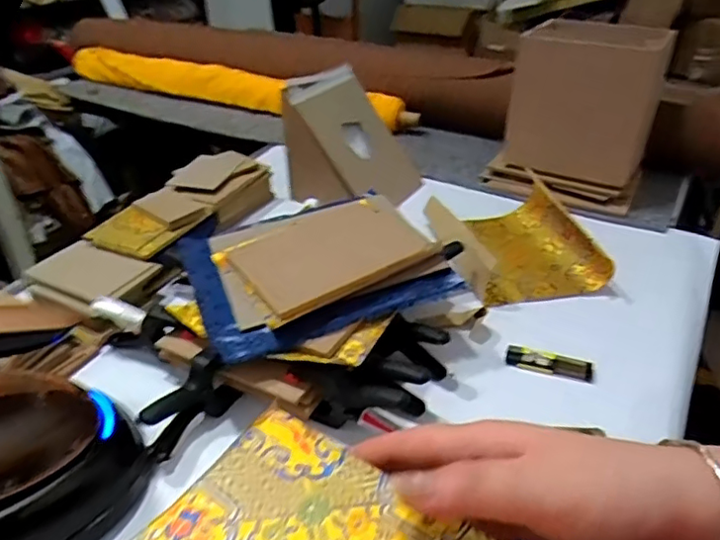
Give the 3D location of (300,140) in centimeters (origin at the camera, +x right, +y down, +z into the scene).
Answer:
(-8.3, -17.9, 81.3)

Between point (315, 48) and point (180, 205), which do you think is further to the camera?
point (315, 48)

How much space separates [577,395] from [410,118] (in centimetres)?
62.6

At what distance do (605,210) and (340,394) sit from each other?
0.52 metres

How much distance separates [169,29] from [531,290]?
3.772ft

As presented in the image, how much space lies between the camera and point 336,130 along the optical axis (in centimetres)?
82.4

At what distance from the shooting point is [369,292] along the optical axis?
535mm

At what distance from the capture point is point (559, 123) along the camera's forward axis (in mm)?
1023

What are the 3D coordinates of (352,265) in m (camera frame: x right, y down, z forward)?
(-0.008, -0.005, 0.651)

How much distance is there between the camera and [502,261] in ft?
2.33

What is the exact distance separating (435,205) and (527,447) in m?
0.54

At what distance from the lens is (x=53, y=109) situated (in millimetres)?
1965

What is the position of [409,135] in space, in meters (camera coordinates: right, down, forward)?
(0.089, -0.242, 1.051)

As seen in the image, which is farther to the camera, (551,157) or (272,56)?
(272,56)

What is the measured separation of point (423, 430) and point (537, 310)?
1.309ft

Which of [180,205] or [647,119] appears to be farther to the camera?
[647,119]

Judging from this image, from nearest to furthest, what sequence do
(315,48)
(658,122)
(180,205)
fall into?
(180,205), (658,122), (315,48)

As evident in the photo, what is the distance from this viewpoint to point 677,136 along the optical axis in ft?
3.02

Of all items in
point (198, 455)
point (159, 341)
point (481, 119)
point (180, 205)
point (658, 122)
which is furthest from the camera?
point (481, 119)

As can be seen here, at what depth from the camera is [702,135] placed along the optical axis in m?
0.92

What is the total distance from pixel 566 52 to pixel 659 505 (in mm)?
676

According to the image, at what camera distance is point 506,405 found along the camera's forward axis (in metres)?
0.54

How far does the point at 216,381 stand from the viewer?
528 millimetres
